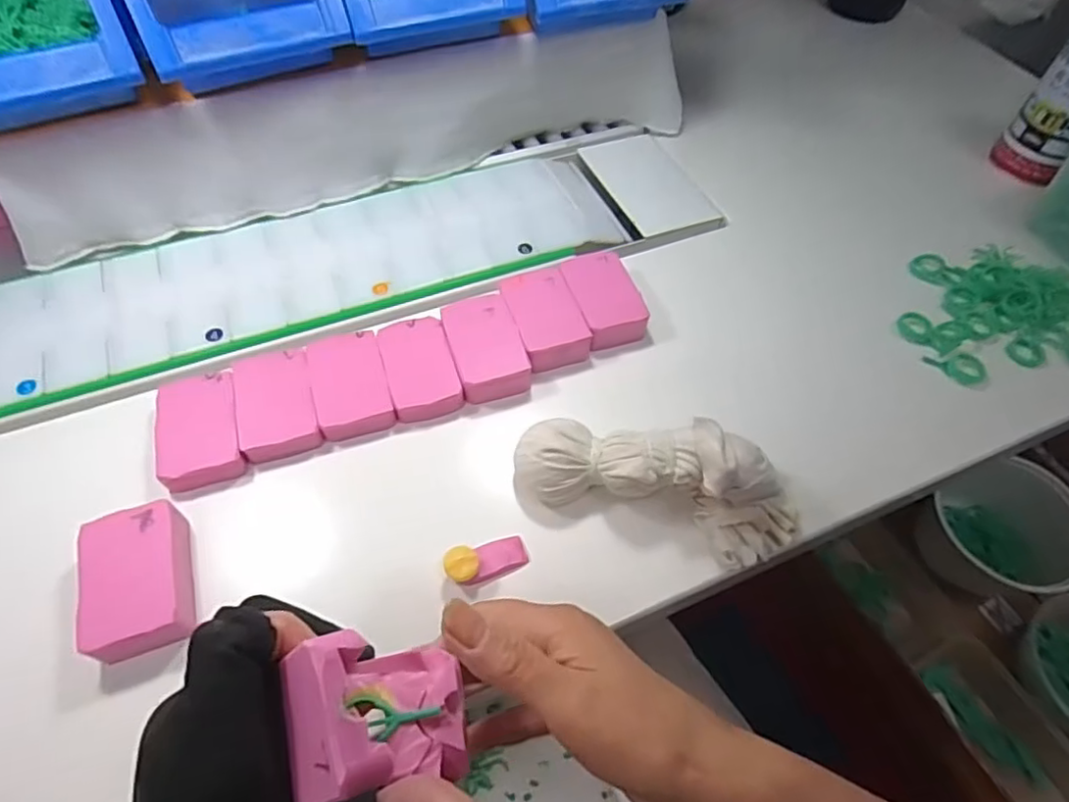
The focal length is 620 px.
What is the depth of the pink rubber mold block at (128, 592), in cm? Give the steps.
Endpoints: (135, 506), (135, 656)
Real size ≈ 7.8 cm
Size in pixels = 656 - 506 = 150 px
Distance = focal length * real size / size in pixels = 620 * 7.8 / 150 = 32.2 cm
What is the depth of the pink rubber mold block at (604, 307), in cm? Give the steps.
Endpoints: (589, 254), (626, 344)
Real size ≈ 7.1 cm
Size in pixels = sqrt((626 - 589)^2 + (344 - 254)^2) = 97 px
Distance = focal length * real size / size in pixels = 620 * 7.1 / 97 = 45.4 cm
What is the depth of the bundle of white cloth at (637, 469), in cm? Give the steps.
Endpoints: (523, 432), (797, 526)
Real size ≈ 16.6 cm
Size in pixels = sqrt((797 - 523)^2 + (526 - 432)^2) = 290 px
Distance = focal length * real size / size in pixels = 620 * 16.6 / 290 = 35.5 cm
